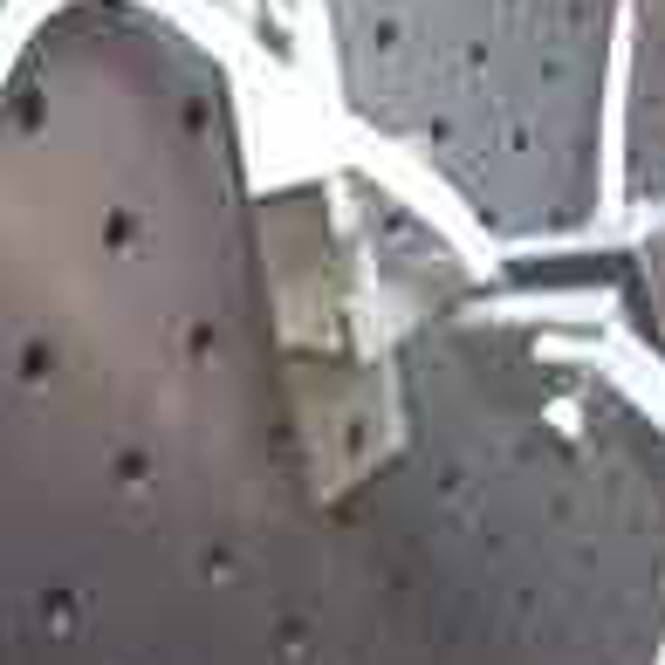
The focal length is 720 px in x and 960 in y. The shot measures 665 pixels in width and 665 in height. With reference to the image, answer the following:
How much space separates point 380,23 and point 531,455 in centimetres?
10.5

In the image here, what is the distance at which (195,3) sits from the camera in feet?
0.40

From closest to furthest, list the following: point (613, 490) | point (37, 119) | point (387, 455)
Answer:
point (37, 119) → point (387, 455) → point (613, 490)

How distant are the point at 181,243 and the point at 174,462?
32mm

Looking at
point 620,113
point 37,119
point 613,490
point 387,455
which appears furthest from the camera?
point 613,490

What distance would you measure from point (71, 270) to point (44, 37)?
3.3cm

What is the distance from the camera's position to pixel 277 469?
15.4 cm

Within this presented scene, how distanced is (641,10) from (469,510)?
6.44 inches

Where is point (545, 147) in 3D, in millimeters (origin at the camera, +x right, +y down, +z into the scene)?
(64, -42, 210)

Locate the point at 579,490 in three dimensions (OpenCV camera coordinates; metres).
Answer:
(0.081, 0.039, 0.225)

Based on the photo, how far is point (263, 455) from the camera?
15.2cm

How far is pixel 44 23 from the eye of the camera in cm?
12.1

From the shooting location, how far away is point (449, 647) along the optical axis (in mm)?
194

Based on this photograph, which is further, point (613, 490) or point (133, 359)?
point (613, 490)

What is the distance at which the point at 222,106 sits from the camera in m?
0.14

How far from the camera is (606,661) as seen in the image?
0.793 ft

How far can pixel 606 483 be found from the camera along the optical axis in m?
0.24

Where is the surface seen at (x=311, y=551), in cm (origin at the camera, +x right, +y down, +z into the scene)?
(-0.5, 3.7, 16.0)

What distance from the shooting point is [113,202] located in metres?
0.13

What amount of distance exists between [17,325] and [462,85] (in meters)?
0.12

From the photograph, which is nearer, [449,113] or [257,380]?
[257,380]
